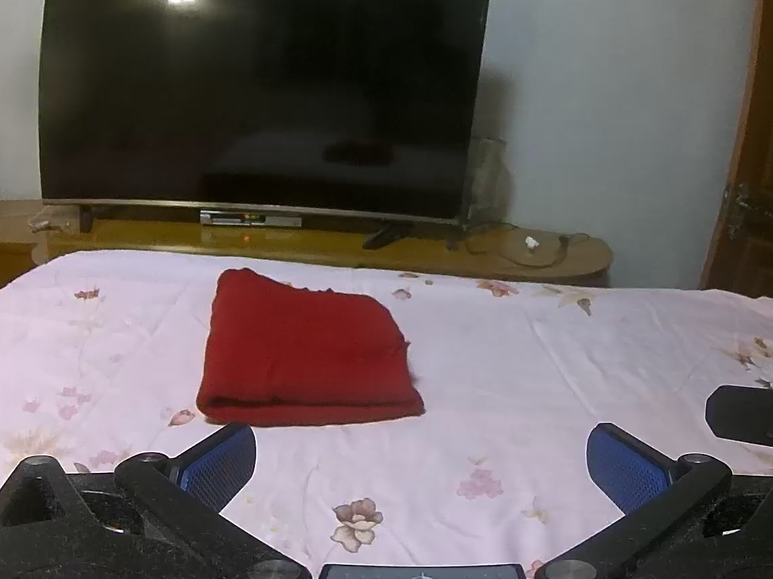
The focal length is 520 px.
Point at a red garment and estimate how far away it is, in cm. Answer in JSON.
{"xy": [289, 355], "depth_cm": 49.8}
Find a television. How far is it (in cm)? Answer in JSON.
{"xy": [266, 78], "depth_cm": 109.6}
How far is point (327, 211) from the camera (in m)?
1.243
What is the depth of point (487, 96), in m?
1.398
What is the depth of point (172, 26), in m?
1.010
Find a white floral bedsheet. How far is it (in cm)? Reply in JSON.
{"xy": [78, 364], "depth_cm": 41.9}
